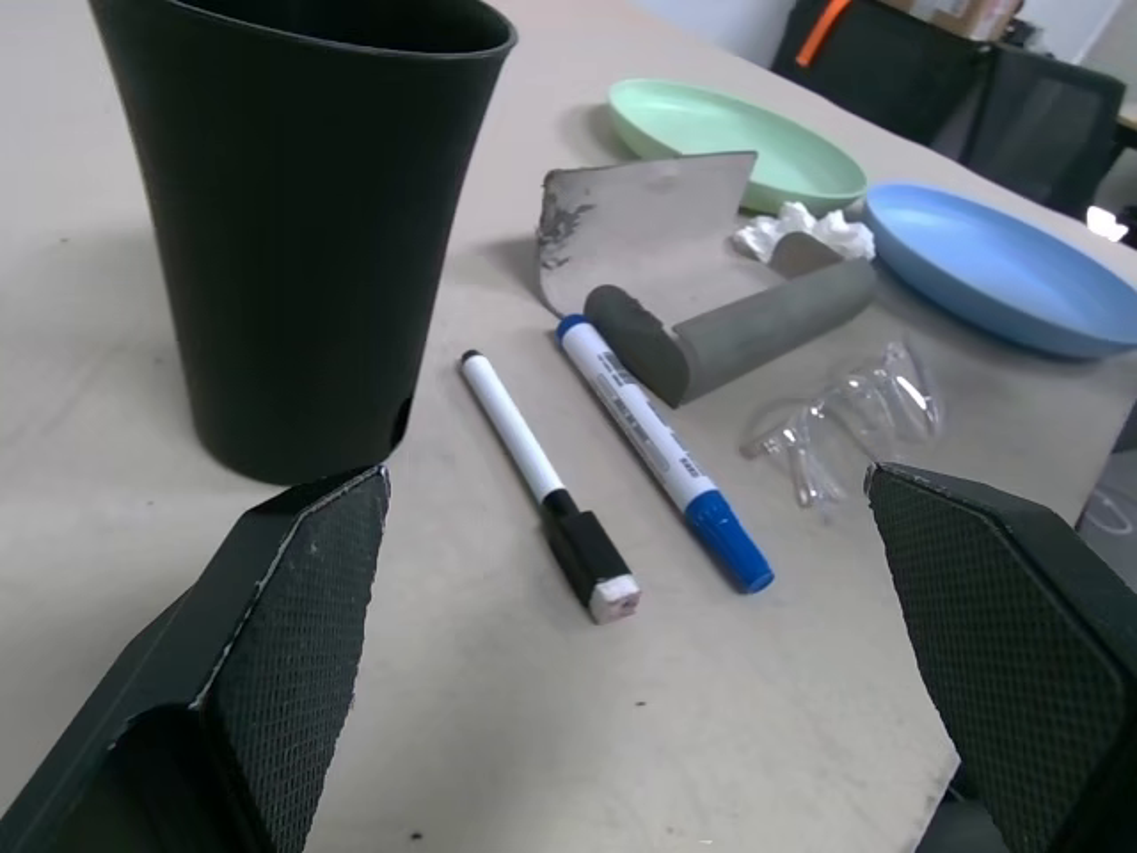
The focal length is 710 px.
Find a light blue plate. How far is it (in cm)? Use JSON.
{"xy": [997, 258], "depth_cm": 42.4}
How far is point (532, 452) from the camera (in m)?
0.18
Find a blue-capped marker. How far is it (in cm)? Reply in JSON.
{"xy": [688, 487], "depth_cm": 18.0}
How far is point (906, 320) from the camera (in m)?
0.32
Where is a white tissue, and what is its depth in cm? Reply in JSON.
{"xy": [850, 239], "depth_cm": 31.5}
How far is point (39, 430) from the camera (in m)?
0.15
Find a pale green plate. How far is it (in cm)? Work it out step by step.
Pixel: (665, 119)
Edge pixels: (612, 91), (850, 202)
Size in the image = sqrt((850 - 612)^2 + (202 - 91)^2) = 263 px
Physical size ≈ 15.0 cm
Depth = focal length * physical size / size in the image = 710 * 15.0 / 263 = 40.5 cm
